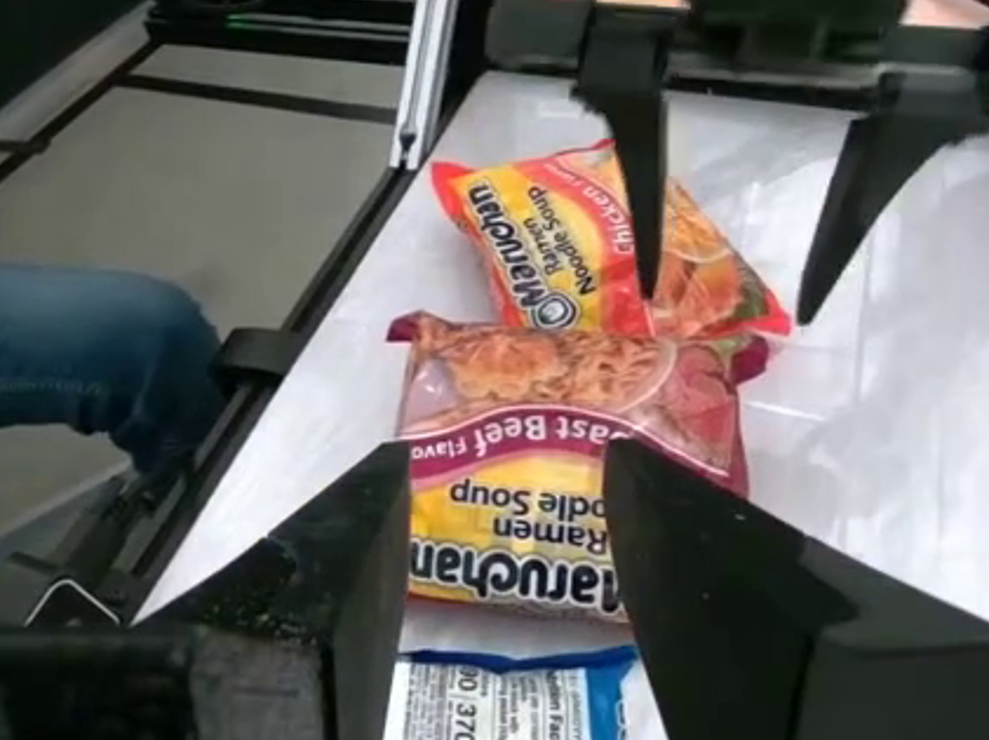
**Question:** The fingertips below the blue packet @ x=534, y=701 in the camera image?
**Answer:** No

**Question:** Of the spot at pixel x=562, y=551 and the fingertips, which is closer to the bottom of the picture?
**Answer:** The spot at pixel x=562, y=551

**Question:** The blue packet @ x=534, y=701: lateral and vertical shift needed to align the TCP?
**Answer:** Right 0.019 metres, down 0.119 metres

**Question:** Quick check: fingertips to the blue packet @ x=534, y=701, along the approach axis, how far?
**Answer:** ~0.073 metres

